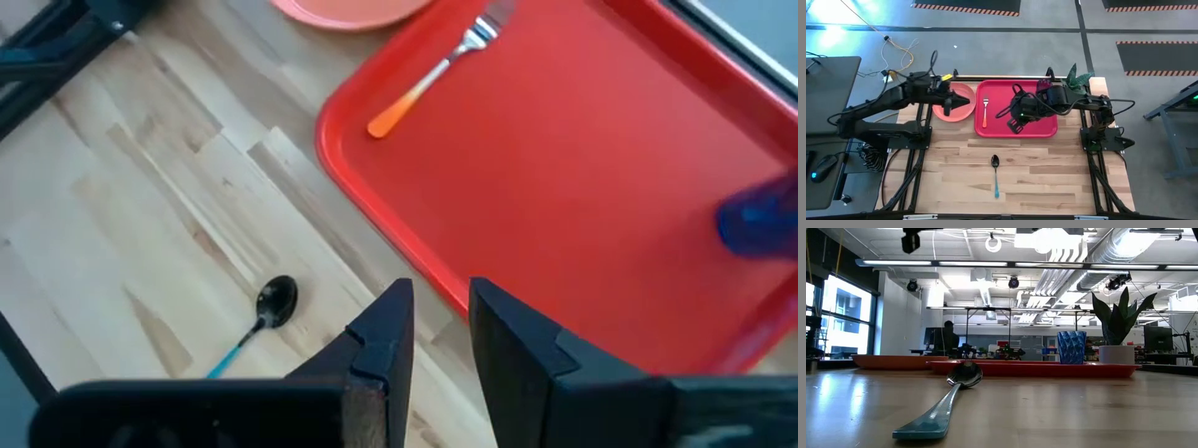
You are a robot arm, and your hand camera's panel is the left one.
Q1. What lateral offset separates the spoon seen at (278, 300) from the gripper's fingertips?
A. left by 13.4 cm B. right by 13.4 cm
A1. A

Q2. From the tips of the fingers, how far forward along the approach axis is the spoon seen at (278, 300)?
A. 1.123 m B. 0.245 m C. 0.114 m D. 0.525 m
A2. B

